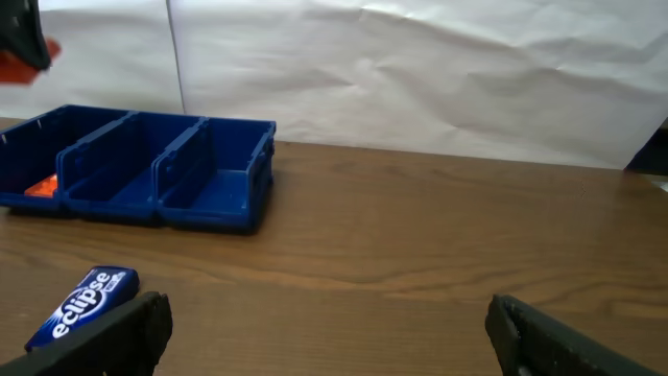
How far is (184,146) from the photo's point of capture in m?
0.381

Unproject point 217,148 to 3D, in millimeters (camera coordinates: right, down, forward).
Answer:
(-160, -59, 477)

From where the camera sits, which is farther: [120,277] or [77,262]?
[77,262]

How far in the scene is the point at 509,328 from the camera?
3.44 inches

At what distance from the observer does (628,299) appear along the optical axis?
13.37 inches

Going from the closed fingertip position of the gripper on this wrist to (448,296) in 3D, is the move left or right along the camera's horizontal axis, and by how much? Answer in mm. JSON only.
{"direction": "right", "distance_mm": 111}

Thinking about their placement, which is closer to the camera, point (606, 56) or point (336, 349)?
point (336, 349)

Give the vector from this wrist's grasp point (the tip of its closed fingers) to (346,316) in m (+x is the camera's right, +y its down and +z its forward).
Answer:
(0.012, 0.079, 0.197)

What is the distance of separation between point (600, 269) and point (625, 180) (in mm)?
307

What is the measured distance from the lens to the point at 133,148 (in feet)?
1.465

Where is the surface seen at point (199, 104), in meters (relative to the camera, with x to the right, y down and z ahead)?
(-0.222, -0.145, 0.572)

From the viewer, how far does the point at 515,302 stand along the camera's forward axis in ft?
0.285

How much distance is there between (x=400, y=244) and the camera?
0.387 metres

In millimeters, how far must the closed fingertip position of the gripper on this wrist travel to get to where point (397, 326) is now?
218

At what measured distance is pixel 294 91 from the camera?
0.549 m

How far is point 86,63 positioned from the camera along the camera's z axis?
550 millimetres

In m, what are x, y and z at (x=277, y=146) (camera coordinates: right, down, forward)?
(-0.095, -0.077, 0.590)

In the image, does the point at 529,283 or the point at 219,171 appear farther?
the point at 219,171

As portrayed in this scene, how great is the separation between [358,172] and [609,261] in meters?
0.330

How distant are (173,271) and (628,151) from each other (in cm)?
71.9

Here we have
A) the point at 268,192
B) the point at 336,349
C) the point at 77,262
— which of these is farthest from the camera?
the point at 268,192

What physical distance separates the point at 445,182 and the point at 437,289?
0.232 metres

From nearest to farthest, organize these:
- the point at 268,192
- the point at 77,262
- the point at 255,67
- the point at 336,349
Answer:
the point at 336,349 < the point at 77,262 < the point at 268,192 < the point at 255,67

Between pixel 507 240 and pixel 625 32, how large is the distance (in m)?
0.359

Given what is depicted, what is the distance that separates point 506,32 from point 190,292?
0.528 m

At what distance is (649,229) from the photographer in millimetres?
454

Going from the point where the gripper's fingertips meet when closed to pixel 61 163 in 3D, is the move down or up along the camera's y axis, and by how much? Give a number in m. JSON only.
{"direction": "up", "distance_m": 0.058}
